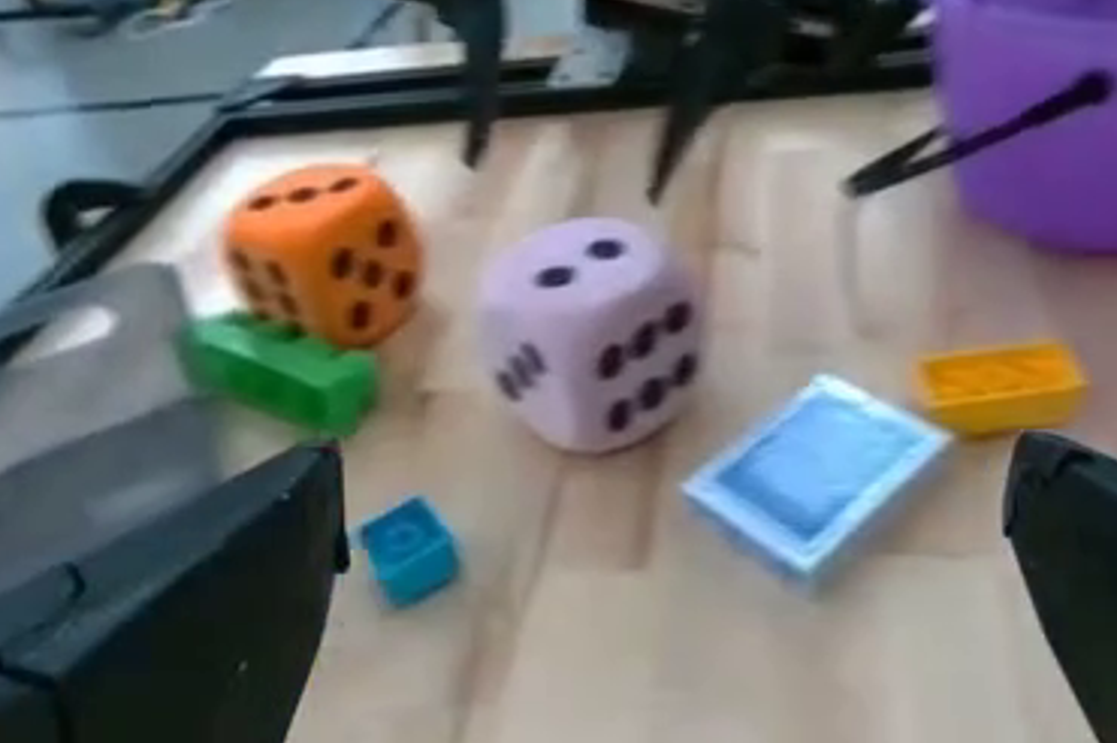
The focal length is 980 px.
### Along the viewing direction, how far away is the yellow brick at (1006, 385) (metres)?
~0.411 m.

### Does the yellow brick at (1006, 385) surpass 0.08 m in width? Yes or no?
No.

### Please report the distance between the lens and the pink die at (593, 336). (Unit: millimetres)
~404 mm.

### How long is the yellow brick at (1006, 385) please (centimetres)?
~7.0 cm.

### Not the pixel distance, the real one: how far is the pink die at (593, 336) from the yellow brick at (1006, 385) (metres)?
~0.176 m.

